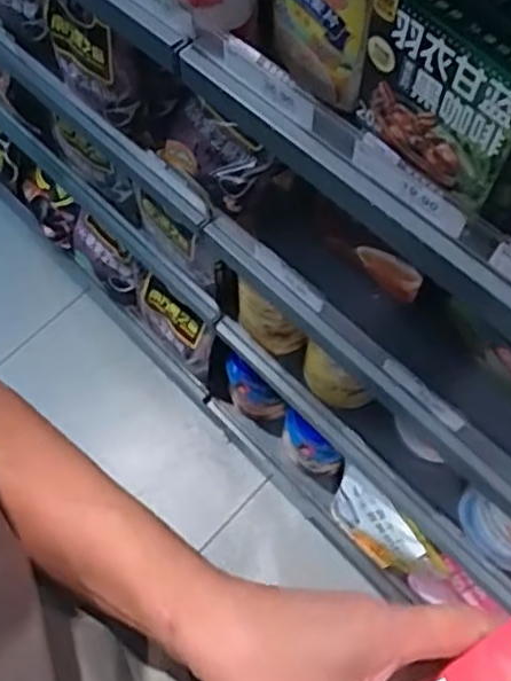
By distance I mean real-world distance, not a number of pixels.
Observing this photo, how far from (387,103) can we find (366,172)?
6.9 cm

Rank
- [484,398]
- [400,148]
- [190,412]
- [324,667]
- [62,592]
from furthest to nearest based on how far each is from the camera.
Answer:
[190,412] > [484,398] > [400,148] > [62,592] > [324,667]

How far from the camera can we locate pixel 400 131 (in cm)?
49.0

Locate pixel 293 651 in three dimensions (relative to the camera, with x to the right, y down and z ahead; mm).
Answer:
(16, 129, 320)

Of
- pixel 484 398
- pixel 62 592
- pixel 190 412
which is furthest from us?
pixel 190 412

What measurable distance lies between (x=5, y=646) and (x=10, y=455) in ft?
0.380

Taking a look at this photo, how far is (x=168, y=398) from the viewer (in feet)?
5.018

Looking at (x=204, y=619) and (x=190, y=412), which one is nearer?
(x=204, y=619)

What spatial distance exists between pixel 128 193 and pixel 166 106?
287mm

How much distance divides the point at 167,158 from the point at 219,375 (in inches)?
22.56

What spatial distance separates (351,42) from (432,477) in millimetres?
692

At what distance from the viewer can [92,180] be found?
1181mm

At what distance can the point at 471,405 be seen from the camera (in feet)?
2.677

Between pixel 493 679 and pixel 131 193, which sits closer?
pixel 493 679

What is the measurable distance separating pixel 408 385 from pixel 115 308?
91.8cm

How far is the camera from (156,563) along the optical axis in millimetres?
351

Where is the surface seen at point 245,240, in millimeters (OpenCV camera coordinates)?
(-12, -120, 833)

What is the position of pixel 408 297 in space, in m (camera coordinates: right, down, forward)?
(0.169, -0.050, 0.797)

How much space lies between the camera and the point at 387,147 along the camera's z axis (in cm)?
50.0

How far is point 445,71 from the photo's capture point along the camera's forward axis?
0.410m

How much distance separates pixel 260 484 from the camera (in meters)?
1.474

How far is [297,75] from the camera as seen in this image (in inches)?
22.15

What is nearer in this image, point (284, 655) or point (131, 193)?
point (284, 655)
